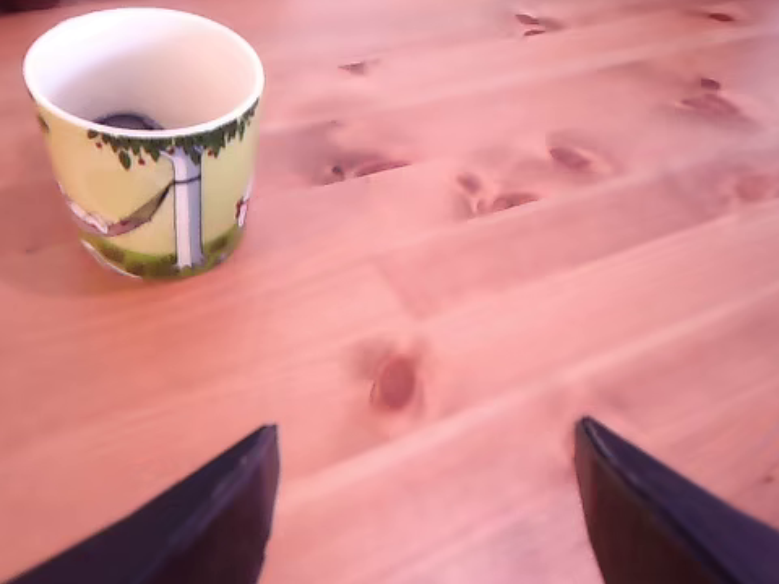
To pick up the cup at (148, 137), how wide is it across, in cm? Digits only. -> 7.3
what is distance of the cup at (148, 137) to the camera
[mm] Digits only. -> 245
